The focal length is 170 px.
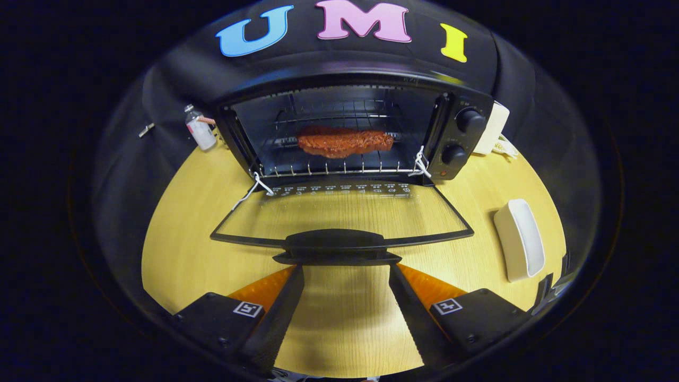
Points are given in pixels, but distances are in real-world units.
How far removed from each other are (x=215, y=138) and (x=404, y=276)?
548 mm

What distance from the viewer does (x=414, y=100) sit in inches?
7.47

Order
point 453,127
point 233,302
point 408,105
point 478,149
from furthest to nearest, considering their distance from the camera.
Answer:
point 478,149, point 408,105, point 453,127, point 233,302

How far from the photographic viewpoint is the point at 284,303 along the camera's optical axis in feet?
0.27

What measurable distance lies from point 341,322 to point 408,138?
1.001ft

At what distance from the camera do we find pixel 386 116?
0.30 metres

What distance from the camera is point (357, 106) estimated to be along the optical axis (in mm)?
316

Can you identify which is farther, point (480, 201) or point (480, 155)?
point (480, 155)

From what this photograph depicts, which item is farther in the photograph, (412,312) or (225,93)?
(225,93)

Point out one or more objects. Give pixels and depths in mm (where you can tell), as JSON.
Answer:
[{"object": "white rectangular dish", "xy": [520, 239]}, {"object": "cord", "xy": [506, 148]}, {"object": "wire rack", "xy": [339, 168]}, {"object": "small white bottle", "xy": [200, 129]}, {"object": "black toaster oven", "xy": [467, 143], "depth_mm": 171}]

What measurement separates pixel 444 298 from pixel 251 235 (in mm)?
244

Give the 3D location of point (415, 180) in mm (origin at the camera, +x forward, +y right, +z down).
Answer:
(255, 111, -32)

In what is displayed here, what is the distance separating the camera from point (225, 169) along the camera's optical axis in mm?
305

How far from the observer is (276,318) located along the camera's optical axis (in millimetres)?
66

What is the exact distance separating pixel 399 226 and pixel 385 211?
31 mm

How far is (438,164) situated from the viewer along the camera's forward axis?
21.0 centimetres

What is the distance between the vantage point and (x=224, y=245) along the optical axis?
0.690 ft

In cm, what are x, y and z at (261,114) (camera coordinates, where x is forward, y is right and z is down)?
(21.2, -12.6, -14.4)
